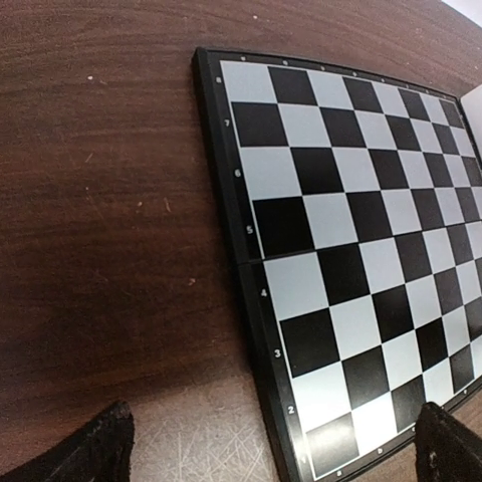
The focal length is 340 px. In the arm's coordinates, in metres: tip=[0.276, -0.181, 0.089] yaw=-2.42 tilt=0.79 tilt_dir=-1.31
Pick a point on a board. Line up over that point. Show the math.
Board: at (367, 246)
Where the gripper would land: (212, 389)
Offset right in the image ≈ 0.089 m
Offset up in the image ≈ 0.083 m
Image right, in the arm's axes = (cos(yaw), sin(yaw)) = (cos(-2.42), sin(-2.42)) = (-0.751, -0.661)
Image up, in the arm's axes = (-sin(yaw), cos(yaw)) = (0.661, -0.751)
Move = offset right × image right + offset up × image up = 0.089 × (-0.751, -0.661) + 0.083 × (0.661, -0.751) = (-0.012, -0.121) m
Goal = tip + move = (0.276, -0.181) + (-0.012, -0.121) = (0.264, -0.302) m
Length of the move = √((-0.012)² + (-0.121)²) = 0.122 m
Lined up to begin with (within 0.02 m)? 0.122 ≥ 0.02, so no
